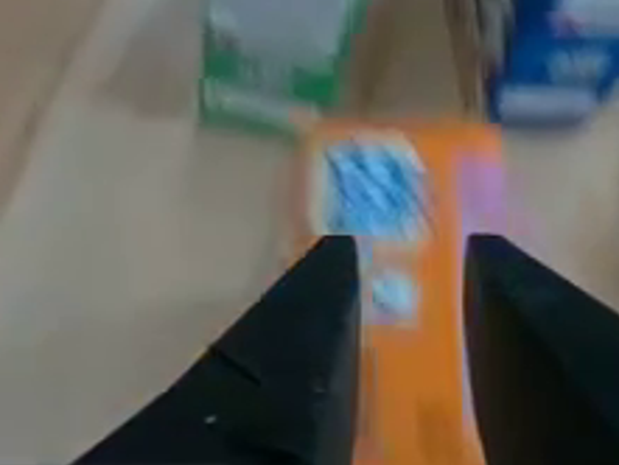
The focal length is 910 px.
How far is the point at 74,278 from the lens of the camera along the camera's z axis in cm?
28.2

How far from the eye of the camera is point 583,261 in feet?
1.005

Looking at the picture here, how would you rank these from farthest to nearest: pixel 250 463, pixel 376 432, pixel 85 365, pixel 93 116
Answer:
pixel 93 116 > pixel 85 365 > pixel 376 432 > pixel 250 463

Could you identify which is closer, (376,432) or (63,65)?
(376,432)

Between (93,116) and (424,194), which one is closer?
(424,194)

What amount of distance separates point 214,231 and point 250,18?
78 millimetres

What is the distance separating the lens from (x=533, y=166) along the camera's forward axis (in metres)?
0.318

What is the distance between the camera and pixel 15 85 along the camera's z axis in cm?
30.3

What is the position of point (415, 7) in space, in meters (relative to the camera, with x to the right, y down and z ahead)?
(0.040, -0.085, 0.337)

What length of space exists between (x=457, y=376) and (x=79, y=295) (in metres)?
0.154

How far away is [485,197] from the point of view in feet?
0.574

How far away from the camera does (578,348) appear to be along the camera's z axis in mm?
76

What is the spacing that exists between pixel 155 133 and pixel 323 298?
0.225m

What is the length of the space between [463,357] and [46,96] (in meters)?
0.194

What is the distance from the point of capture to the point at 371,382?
0.513 feet

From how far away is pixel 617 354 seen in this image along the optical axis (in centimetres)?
7.6

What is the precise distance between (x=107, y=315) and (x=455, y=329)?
146mm

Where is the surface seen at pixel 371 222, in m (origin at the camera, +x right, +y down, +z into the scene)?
(0.011, -0.002, 0.167)

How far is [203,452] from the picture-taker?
0.062 metres

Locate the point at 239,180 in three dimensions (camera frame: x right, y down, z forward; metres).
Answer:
(-0.023, -0.017, 0.301)

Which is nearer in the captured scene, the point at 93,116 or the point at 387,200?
the point at 387,200

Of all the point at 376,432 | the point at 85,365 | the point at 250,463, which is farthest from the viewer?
the point at 85,365
